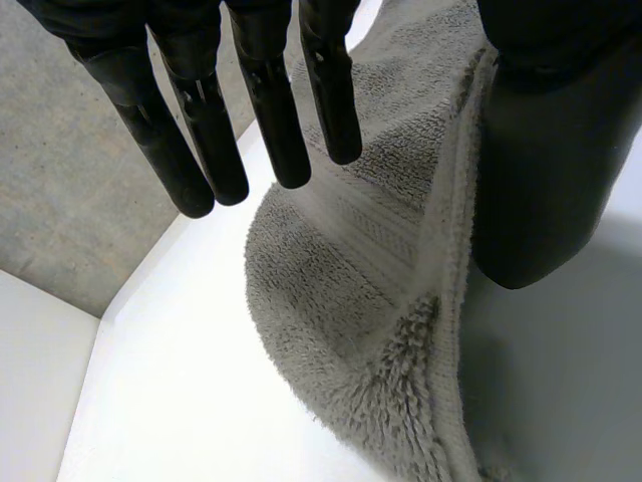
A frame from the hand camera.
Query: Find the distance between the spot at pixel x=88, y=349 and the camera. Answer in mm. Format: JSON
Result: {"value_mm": 583}
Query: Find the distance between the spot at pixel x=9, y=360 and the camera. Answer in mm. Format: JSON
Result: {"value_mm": 480}
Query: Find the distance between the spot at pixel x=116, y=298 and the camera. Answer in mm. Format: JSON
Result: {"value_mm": 659}
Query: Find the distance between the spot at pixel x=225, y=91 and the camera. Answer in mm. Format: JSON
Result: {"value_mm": 671}
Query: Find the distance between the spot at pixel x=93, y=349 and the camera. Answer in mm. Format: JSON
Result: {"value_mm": 581}
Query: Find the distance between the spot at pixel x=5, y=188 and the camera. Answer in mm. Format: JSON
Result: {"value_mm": 587}
